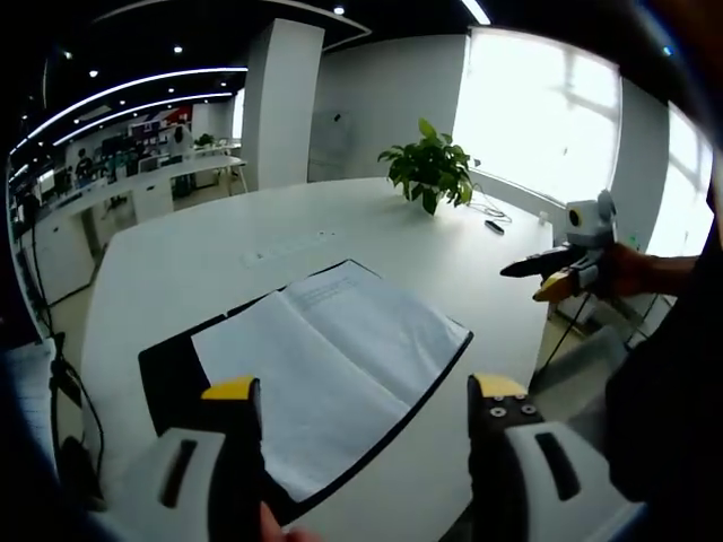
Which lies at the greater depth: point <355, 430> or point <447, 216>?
point <447, 216>
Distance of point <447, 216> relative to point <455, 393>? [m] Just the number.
0.836
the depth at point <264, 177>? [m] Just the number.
2.542
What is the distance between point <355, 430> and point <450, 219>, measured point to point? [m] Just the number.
0.889
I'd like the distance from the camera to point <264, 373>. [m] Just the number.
0.279
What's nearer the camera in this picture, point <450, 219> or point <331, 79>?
point <450, 219>
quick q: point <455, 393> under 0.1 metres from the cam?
nope
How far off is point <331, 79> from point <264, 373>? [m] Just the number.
3.939
